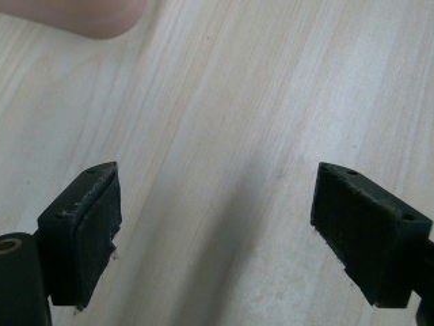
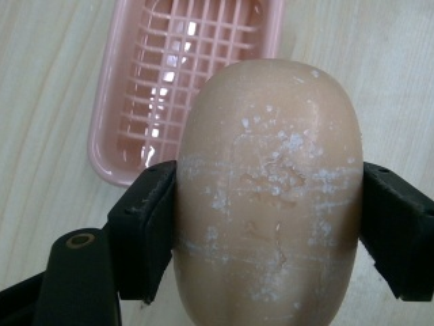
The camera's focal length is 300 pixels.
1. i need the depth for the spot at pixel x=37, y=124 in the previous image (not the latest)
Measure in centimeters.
Roughly 12.5 cm from the viewpoint.
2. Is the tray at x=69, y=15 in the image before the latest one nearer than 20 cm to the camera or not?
yep
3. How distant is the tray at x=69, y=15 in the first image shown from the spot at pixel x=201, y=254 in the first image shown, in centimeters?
It comes to 11.6 cm.
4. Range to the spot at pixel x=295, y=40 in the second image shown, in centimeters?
The camera is 17.3 cm from the spot at pixel x=295, y=40 in the second image shown.
